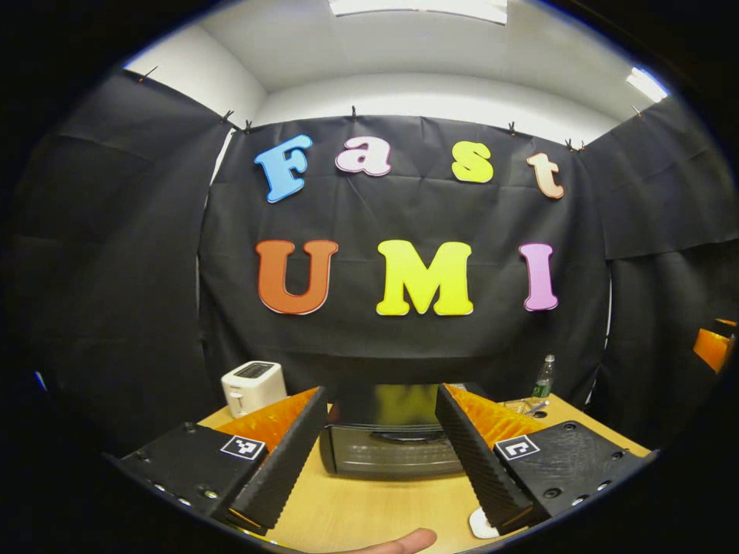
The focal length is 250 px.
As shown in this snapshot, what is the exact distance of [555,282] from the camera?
776mm

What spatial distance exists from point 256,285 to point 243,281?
56 mm

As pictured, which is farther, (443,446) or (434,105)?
(434,105)

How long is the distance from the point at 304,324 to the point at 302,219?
42.6cm

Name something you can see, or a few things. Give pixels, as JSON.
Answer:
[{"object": "desk", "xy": [374, 515]}]

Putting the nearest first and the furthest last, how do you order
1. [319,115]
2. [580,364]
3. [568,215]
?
[580,364], [568,215], [319,115]

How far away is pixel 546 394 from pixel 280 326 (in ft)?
2.957

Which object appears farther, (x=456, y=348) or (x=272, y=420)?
(x=456, y=348)

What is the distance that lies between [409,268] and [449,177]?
0.470 metres

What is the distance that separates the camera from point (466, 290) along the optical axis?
825mm

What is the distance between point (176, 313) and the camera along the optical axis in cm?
69.7

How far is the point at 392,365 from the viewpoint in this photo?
78.2 cm

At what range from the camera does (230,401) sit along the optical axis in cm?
47.5

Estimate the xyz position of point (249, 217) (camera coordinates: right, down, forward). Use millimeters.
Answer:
(-468, -263, 852)

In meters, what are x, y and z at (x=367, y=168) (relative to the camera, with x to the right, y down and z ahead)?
(-0.014, -0.493, 0.894)

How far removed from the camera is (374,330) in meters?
0.811

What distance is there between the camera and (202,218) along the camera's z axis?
32.20 inches

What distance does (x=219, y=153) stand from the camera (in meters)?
0.838
